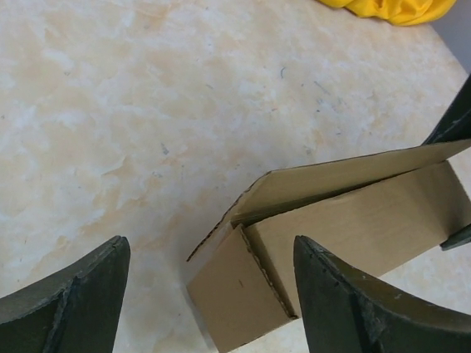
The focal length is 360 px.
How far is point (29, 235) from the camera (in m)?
0.227
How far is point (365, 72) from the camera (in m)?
0.472
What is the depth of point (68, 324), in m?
0.087
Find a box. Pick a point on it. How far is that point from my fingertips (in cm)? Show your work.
Where the fingertips would meet: at (210, 246), depth ≈ 14.9 cm
Box: at (379, 205), depth ≈ 20.7 cm
Forward = object depth - fingertip depth = 20.7 - 14.9 = 5.8 cm
Right of the fingertips ≈ 9.8 cm
Down from the fingertips ≈ -1.6 cm
Total distance = √(forward² + right² + down²) = √(5.8² + 9.8² + (-1.6)²) = 11.5 cm
